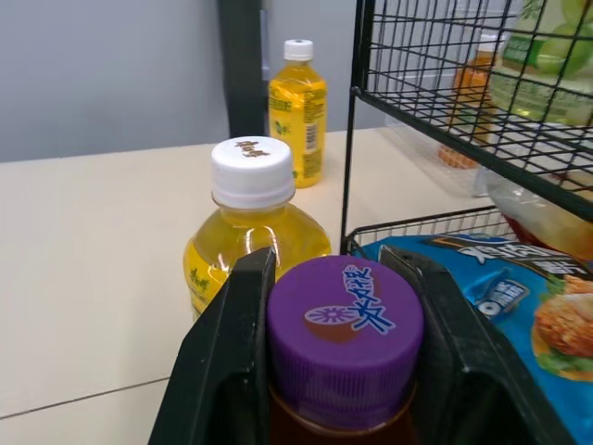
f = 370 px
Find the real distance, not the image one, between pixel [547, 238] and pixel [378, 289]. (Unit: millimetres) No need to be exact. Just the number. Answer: 200
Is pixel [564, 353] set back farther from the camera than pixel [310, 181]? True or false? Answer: False
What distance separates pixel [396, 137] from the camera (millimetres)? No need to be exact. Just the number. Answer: 572
